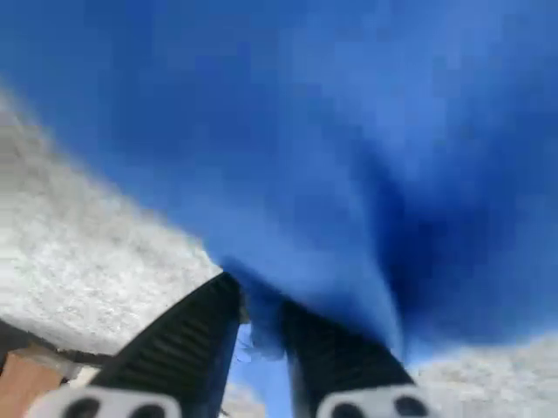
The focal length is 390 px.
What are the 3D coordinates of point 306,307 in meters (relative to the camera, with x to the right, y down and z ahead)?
(0.005, 0.028, 0.113)

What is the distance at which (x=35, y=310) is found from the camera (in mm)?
197

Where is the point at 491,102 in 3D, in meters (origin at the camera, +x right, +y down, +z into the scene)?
(0.043, -0.023, 0.083)

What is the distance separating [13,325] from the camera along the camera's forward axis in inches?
8.44

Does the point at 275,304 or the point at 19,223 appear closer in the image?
the point at 275,304

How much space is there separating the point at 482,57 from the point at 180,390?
0.09 metres

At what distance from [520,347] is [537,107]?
0.10 m

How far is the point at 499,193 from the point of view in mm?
98

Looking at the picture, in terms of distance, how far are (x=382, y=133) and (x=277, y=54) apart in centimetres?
3.0

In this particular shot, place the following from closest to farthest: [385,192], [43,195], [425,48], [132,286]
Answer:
1. [425,48]
2. [385,192]
3. [43,195]
4. [132,286]

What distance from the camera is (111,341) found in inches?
8.34

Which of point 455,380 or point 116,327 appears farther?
point 116,327

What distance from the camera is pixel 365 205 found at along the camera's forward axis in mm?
104

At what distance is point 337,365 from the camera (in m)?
0.09

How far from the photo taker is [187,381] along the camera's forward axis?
3.26 inches

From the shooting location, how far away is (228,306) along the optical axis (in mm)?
109

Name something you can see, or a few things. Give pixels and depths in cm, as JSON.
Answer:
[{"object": "blue shirt", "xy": [331, 148], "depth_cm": 9.5}]

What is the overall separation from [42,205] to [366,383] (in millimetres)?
116
